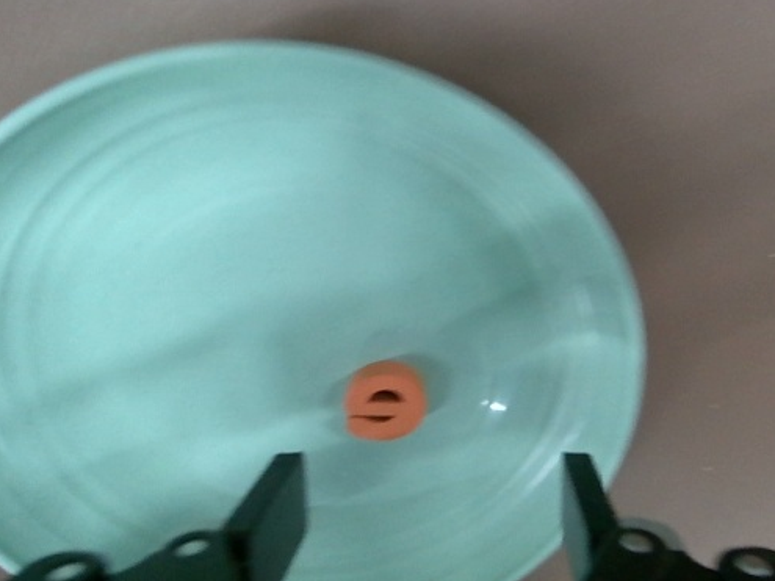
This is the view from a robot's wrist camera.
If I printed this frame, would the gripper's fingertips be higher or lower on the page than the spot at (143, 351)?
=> lower
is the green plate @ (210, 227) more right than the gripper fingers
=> no
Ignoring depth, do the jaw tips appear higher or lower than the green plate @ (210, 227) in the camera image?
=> lower
